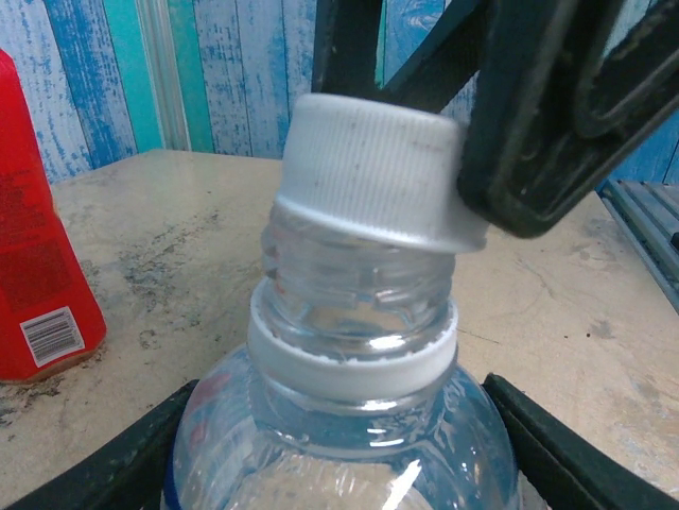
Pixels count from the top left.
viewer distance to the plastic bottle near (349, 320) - 61 mm
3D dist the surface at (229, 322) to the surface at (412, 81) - 246 mm
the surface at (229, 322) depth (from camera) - 292 mm
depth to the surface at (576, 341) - 276 mm
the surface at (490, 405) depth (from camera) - 82 mm
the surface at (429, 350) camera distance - 67 mm
